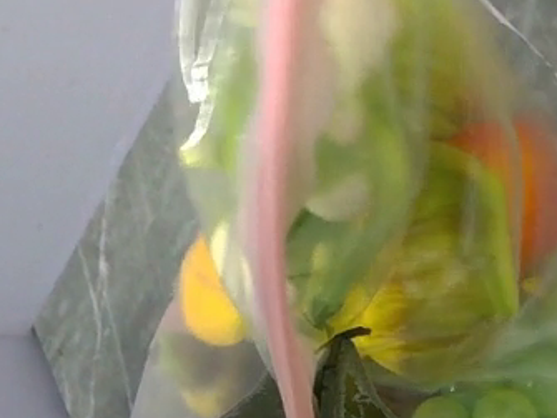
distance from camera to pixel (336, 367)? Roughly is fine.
0.12 m or so.
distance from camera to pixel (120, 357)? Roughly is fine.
0.60 m or so.
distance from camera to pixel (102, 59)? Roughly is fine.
0.53 m or so.
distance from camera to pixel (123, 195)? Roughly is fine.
0.60 m or so.
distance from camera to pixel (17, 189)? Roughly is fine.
0.59 m or so.
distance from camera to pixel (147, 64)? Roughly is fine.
0.55 m or so.
